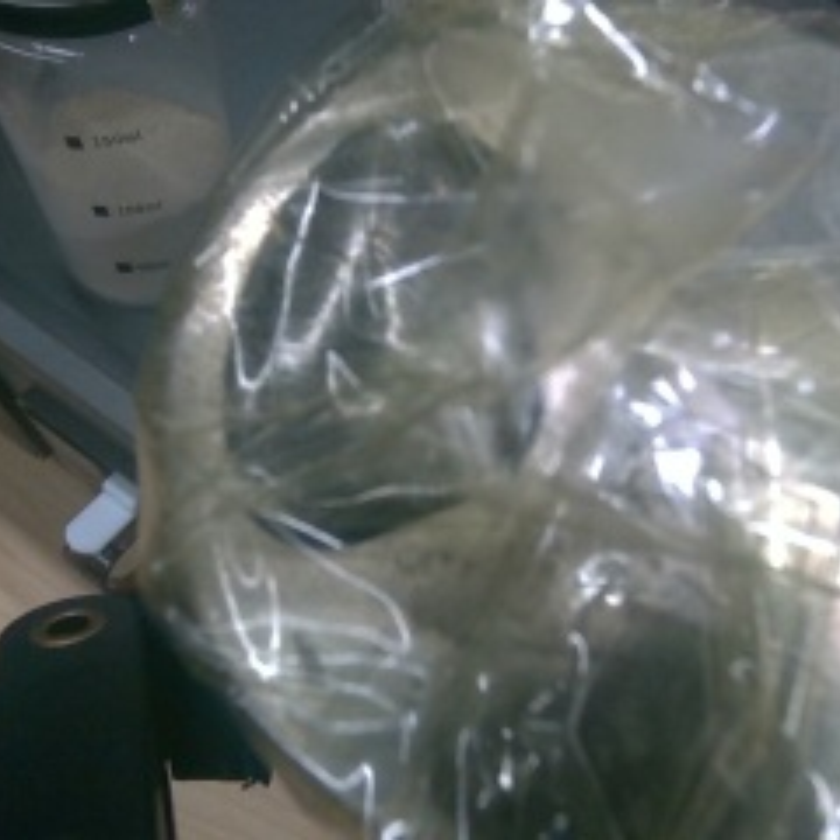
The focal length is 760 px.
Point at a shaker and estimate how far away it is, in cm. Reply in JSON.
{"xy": [89, 71], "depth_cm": 15.3}
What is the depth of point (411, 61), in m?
0.18
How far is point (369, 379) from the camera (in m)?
0.14
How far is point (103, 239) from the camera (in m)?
0.19
